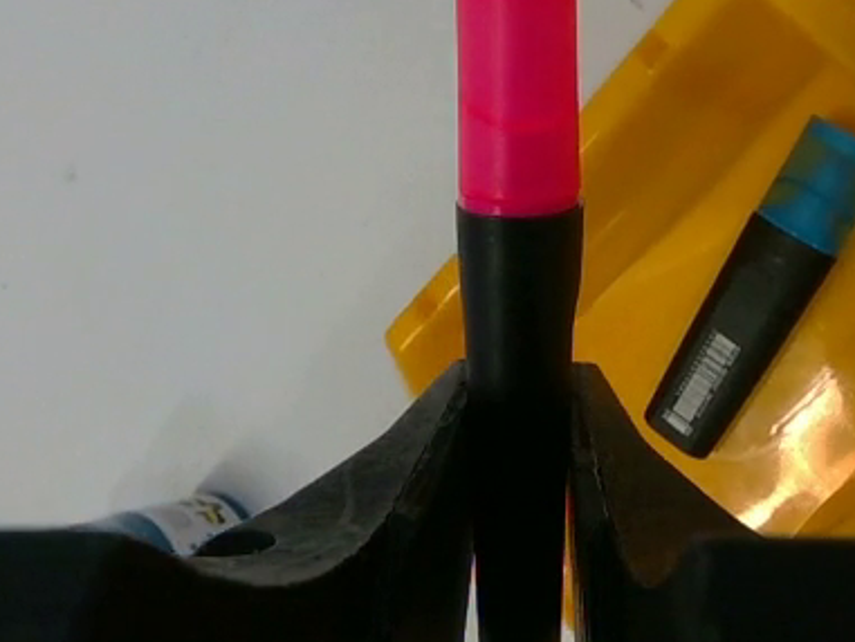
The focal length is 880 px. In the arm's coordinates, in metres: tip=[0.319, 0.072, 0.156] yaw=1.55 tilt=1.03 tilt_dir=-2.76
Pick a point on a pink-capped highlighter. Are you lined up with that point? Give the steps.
Pink-capped highlighter: at (521, 214)
Going straight down, the gripper lands at: (770, 355)
Gap right in the image: about 0.024 m, ignoring height (the point only appears left of the landing spot because of the viewpoint)
Gap up in the image: about 0.026 m
Image right, in the arm's axes = (cos(yaw), sin(yaw)) = (cos(1.55), sin(1.55)) = (0.021, 1.000)
Image up, in the arm's axes = (-sin(yaw), cos(yaw)) = (-1.000, 0.021)
Move = gap right * image right + gap up * image up = 0.024 * (0.021, 1.000) + 0.026 * (-1.000, 0.021) = (-0.025, 0.025) m
Goal = tip + move = (0.319, 0.072) + (-0.025, 0.025) = (0.294, 0.097) m
Distance to move = sqrt((-0.025)^2 + 0.025^2) = 0.035 m
Lined up (within 0.02 m)? 0.035 >= 0.02, so no
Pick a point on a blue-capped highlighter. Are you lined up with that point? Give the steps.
Blue-capped highlighter: at (786, 252)
Going straight down, the gripper lands at: (770, 355)
Gap right in the image: about 0.006 m
Gap up in the image: about 0.029 m
Image right, in the arm's axes = (cos(yaw), sin(yaw)) = (cos(1.55), sin(1.55)) = (0.021, 1.000)
Image up, in the arm's axes = (-sin(yaw), cos(yaw)) = (-1.000, 0.021)
Move = gap right * image right + gap up * image up = 0.006 * (0.021, 1.000) + 0.029 * (-1.000, 0.021) = (-0.029, 0.007) m
Goal = tip + move = (0.319, 0.072) + (-0.029, 0.007) = (0.290, 0.079) m
Distance to move = sqrt((-0.029)^2 + 0.007^2) = 0.030 m
Lined up (within 0.02 m)? 0.030 >= 0.02, so no
